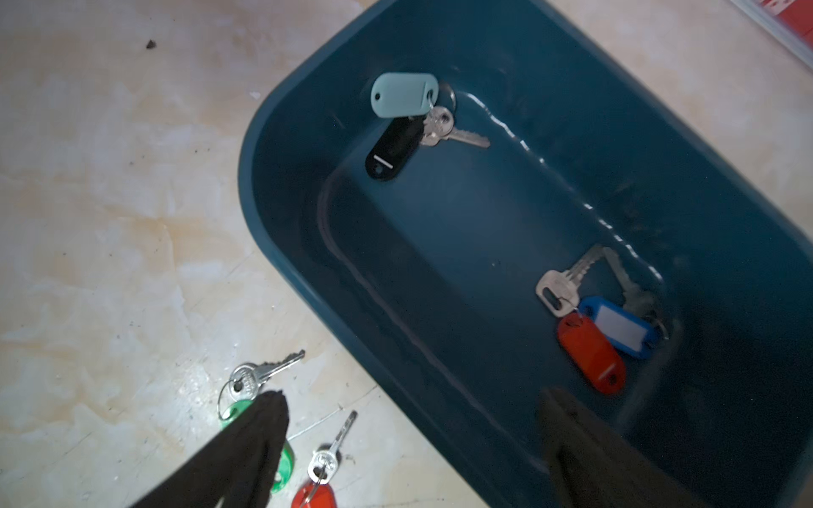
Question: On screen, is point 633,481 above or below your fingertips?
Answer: below

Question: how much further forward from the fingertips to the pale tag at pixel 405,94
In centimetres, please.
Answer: 12.4 cm

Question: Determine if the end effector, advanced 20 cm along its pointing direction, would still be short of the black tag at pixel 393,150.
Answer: no

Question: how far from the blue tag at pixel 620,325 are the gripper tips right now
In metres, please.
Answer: 0.150 m

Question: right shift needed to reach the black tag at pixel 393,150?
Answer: no

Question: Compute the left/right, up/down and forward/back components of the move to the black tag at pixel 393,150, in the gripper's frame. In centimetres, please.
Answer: left 1.1 cm, up 6.0 cm and forward 12.3 cm

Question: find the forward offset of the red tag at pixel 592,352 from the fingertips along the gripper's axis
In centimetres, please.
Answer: 6.3 cm

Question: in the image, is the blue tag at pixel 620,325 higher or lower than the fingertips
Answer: higher

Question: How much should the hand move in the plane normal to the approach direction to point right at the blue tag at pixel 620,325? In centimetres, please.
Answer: right 12.7 cm and down 2.8 cm

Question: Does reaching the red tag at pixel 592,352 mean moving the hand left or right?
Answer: right

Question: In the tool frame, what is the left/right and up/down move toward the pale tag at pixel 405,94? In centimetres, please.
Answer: left 0.4 cm and up 8.9 cm

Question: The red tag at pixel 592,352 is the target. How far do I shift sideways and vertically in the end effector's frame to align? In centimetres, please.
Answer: right 10.6 cm and down 3.7 cm

